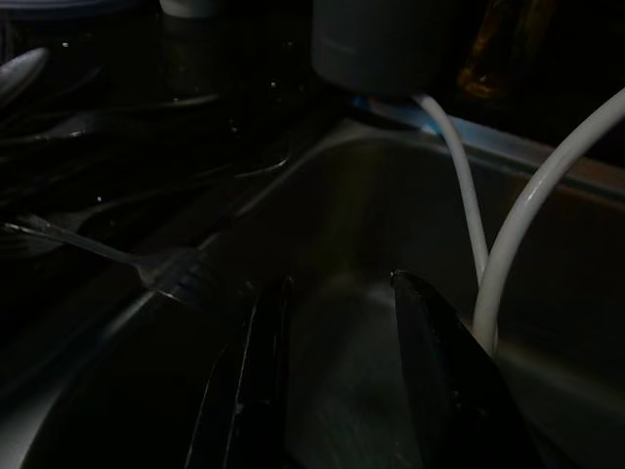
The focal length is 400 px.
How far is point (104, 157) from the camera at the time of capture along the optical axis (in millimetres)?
211

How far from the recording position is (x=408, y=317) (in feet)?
0.305

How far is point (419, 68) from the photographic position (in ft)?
1.001

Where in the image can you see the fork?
(146, 265)

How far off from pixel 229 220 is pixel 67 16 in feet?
1.085

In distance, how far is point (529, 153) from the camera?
0.996ft

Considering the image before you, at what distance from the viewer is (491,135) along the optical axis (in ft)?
1.025

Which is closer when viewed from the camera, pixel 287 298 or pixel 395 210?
pixel 287 298

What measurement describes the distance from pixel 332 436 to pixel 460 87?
12.47 inches

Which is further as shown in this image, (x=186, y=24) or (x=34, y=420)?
(x=186, y=24)

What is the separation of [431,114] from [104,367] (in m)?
0.281

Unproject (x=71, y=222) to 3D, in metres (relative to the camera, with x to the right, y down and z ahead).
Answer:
(-0.109, -0.002, 0.179)

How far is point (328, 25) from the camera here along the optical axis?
0.300 meters

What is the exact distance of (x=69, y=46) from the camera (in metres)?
0.339

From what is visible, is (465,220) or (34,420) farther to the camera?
(465,220)

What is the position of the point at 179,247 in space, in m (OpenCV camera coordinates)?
(-0.070, 0.011, 0.209)

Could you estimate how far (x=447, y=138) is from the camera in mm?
312
